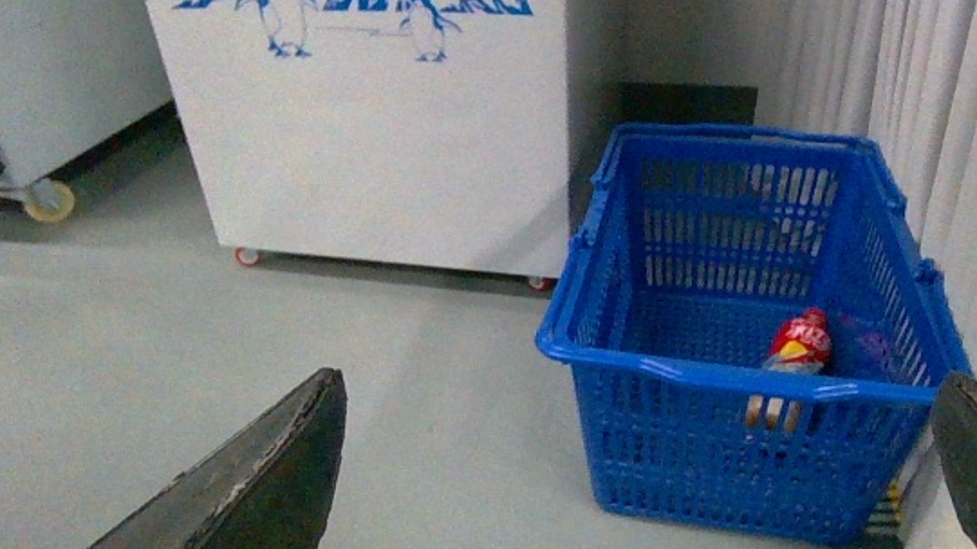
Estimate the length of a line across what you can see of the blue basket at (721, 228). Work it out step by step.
Actual size ≈ 32.3 cm
Opposite edges: (553, 298), (965, 358)
Size in the image = √((965 - 553)² + (358 - 298)²) = 416 px
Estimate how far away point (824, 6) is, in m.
1.00
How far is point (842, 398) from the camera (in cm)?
52.1
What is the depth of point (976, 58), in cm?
56.9
